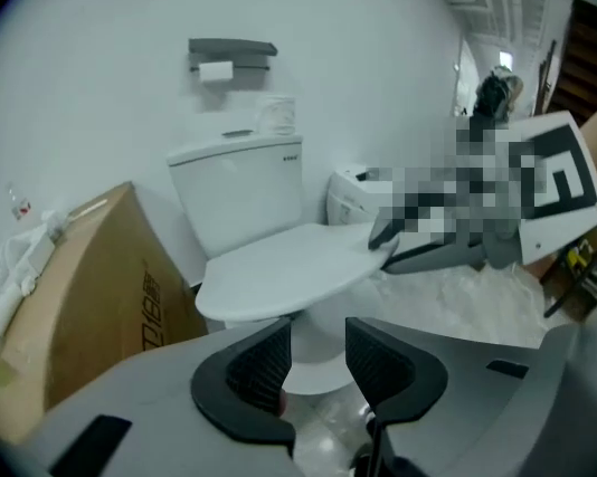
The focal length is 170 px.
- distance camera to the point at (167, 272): 57 cm.
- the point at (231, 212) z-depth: 45 cm.
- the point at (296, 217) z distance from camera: 58 cm.
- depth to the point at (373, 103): 80 cm.
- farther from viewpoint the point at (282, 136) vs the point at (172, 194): The point at (172, 194).
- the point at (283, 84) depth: 54 cm.
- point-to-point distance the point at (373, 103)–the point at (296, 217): 90 cm.
